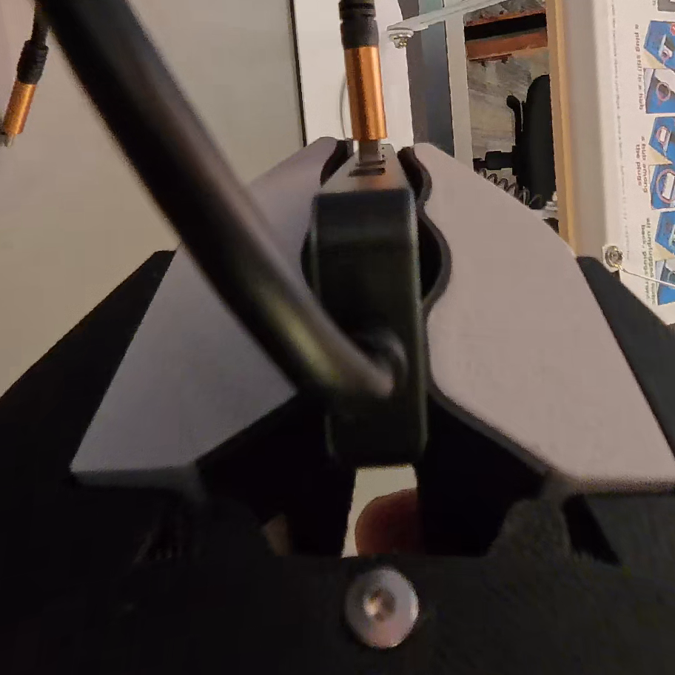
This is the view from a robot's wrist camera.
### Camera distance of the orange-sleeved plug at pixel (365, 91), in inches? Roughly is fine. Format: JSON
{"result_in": 4}

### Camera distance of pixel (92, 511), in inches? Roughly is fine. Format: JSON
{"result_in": 3}

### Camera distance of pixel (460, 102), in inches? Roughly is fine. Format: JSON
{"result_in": 24}

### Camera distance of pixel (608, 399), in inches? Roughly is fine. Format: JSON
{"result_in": 3}

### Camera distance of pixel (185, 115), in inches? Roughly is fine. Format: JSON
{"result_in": 2}

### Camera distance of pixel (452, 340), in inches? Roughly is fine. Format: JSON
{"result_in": 3}

